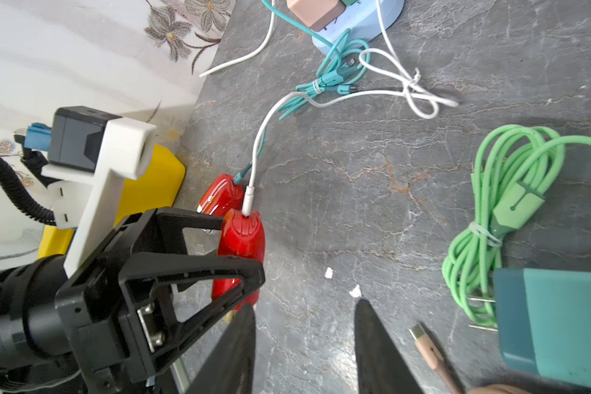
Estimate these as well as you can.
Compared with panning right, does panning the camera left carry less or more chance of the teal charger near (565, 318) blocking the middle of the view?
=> less
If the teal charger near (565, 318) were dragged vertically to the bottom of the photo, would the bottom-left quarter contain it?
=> no
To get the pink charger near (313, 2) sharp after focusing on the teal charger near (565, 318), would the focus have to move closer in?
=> no
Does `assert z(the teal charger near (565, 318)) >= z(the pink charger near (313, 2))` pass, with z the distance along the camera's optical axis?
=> no
